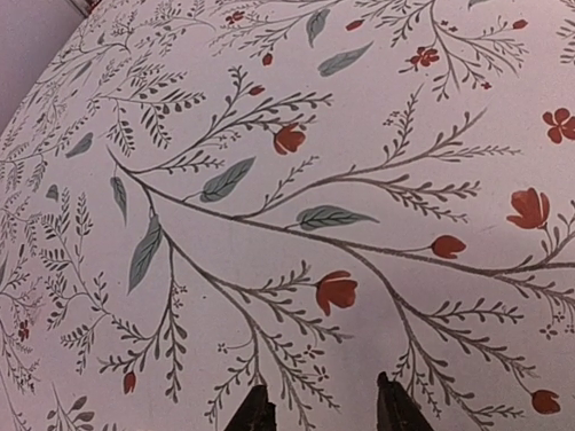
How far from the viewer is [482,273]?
11.6 centimetres

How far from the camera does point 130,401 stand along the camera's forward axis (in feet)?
0.493

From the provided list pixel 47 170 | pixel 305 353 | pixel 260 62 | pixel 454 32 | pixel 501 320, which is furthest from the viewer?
pixel 47 170

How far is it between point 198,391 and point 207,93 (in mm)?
157

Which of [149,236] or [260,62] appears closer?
[149,236]

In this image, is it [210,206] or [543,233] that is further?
[210,206]

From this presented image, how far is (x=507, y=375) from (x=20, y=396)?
252 millimetres

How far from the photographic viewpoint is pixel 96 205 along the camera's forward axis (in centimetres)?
21.6

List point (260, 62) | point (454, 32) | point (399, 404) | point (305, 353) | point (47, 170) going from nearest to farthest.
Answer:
1. point (399, 404)
2. point (305, 353)
3. point (454, 32)
4. point (260, 62)
5. point (47, 170)

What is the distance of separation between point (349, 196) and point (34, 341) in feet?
0.658

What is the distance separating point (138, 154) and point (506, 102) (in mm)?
196

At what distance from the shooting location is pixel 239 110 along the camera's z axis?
0.196m

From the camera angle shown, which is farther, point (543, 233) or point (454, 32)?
point (454, 32)

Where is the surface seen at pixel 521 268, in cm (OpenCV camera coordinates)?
(7.6, 1.8, 11.0)

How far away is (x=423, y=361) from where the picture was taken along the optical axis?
0.369 feet

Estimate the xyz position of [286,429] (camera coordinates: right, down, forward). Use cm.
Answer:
(-0.1, 7.3, 12.1)

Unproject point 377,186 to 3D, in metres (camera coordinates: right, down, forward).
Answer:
(0.034, -0.011, 0.146)

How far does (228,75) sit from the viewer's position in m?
0.215

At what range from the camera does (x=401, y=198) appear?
13.9 centimetres

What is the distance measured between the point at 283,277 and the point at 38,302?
0.169 m

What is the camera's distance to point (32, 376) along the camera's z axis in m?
0.184

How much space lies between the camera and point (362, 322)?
0.415 feet

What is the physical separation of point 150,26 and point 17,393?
0.296 meters
